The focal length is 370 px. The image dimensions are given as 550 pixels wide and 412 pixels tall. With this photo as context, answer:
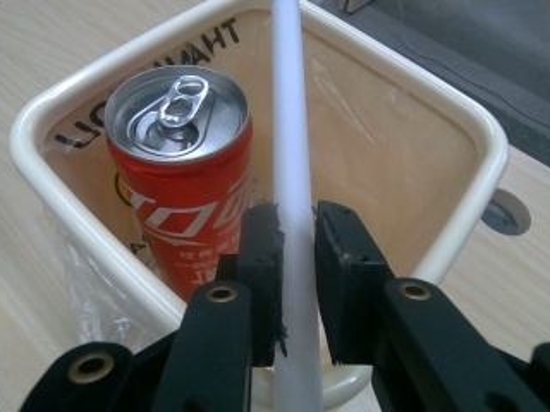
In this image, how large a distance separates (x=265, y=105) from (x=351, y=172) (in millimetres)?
72

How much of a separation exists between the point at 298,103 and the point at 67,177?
0.352ft

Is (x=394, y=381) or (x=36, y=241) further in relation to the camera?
(x=36, y=241)

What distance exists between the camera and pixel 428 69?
4.911 feet

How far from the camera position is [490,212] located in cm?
34.2

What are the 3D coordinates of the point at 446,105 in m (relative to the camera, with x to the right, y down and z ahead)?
(0.079, -0.046, 0.175)

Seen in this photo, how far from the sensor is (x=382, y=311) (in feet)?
0.236

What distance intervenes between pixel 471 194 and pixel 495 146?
0.031m

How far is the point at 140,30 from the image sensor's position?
0.402 m

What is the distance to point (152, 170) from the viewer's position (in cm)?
12.9

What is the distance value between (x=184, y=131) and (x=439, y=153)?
0.422ft

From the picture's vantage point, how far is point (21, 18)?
389 millimetres

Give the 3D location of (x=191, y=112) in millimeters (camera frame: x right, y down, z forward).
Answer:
(-31, -35, 139)

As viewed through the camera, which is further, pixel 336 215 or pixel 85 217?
pixel 85 217

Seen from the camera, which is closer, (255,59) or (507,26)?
(255,59)

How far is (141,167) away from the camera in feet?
0.422

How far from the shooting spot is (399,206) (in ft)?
0.740
